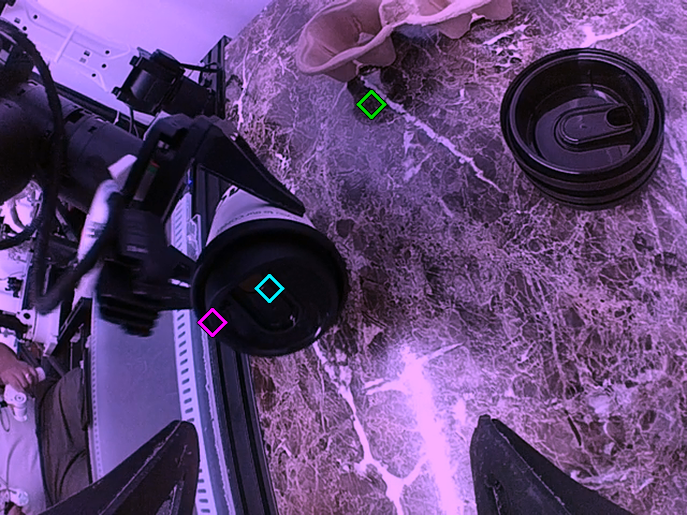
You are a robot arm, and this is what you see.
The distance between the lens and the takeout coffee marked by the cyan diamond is 18.2 cm.
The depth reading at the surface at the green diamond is 29.8 cm.
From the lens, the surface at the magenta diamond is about 18.3 cm away.
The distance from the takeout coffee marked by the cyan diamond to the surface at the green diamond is 19.9 cm.
